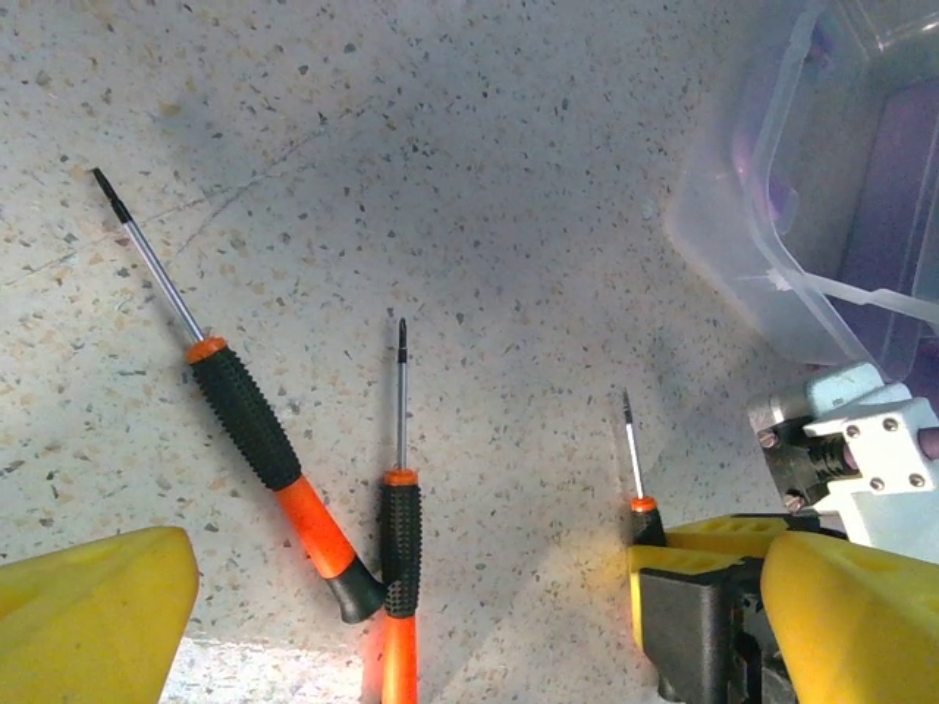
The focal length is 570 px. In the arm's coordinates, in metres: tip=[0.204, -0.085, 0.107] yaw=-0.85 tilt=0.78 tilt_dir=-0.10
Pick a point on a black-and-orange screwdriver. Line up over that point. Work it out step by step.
Black-and-orange screwdriver: pixel (647, 528)
Going straight down, the gripper lands at: (302, 476)
Error right in the image ≈ 0.153 m
Error up in the image ≈ -0.039 m
Image right, in the arm's axes = (cos(yaw), sin(yaw)) = (cos(-0.85), sin(-0.85)) = (0.660, -0.751)
Image up, in the arm's axes = (-sin(yaw), cos(yaw)) = (0.751, 0.660)
Move = error right × image right + error up × image up = 0.153 × (0.660, -0.751) + (-0.039) × (0.751, 0.660) = (0.072, -0.141) m
New position = tip + move = (0.204, -0.085) + (0.072, -0.141) = (0.276, -0.226) m
Length of the move = √(0.072² + (-0.141)²) = 0.158 m
Lined up already (within 0.02 m)? 0.158 ≥ 0.02, so no
